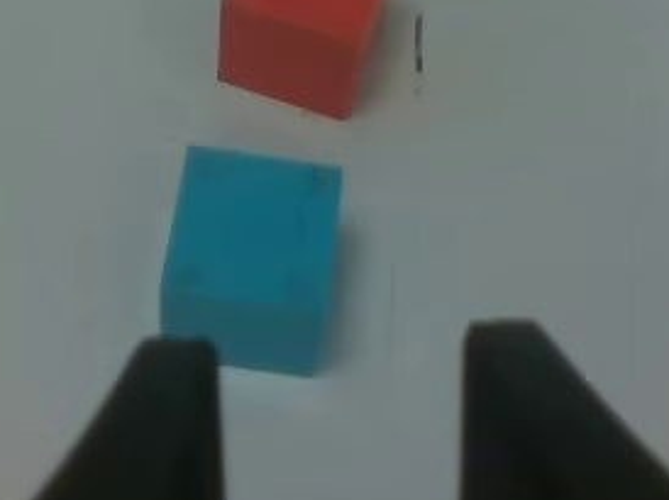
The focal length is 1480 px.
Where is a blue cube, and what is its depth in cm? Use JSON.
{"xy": [252, 259], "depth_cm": 35.8}
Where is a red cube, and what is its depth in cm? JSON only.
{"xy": [308, 1], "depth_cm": 40.1}
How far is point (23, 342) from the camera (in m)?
0.378
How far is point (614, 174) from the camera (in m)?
0.424
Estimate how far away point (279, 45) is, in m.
0.407
